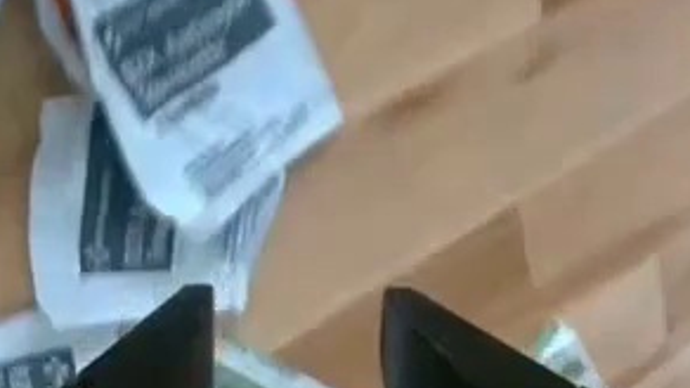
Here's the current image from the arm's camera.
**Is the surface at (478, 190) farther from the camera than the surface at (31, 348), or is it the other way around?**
surface at (478, 190)

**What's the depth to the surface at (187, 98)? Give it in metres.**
0.145

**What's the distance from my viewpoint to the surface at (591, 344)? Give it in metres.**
0.251

